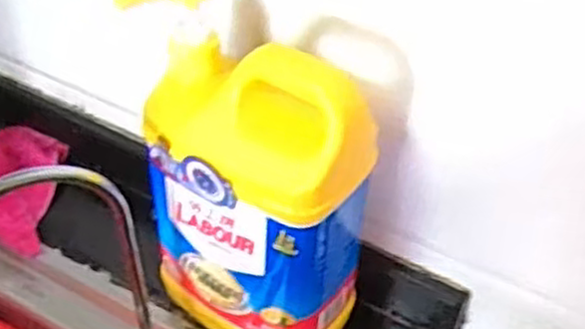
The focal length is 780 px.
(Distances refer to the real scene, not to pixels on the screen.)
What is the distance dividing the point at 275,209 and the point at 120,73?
30.1cm

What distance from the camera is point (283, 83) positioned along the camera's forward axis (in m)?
0.459

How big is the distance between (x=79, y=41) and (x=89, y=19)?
3.1cm

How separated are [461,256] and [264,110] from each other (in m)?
0.211

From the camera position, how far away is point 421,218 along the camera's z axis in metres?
0.580

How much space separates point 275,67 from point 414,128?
0.125 metres

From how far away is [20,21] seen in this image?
726 mm

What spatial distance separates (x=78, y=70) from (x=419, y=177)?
345 millimetres

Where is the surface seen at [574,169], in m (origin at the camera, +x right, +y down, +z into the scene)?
(0.190, 0.004, 0.528)

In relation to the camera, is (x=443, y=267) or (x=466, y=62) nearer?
(x=466, y=62)

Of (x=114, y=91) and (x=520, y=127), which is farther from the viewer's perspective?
(x=114, y=91)

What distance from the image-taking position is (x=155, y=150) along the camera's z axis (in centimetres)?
51.7

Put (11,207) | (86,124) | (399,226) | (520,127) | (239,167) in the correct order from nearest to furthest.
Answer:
(239,167), (520,127), (399,226), (11,207), (86,124)

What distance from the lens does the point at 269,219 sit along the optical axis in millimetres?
479

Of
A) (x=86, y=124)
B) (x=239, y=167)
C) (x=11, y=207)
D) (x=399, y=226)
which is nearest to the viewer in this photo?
(x=239, y=167)

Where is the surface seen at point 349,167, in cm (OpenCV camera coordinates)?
(3.5, 0.2, 47.7)

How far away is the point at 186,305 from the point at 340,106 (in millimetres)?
239

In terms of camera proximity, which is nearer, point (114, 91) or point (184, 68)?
point (184, 68)

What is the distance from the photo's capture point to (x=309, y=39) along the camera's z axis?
529mm

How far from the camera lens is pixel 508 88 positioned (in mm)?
521

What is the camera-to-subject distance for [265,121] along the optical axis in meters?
0.467

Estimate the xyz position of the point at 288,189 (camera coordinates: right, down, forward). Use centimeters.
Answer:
(-0.3, 1.5, 46.4)

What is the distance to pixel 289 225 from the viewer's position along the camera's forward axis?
473 mm
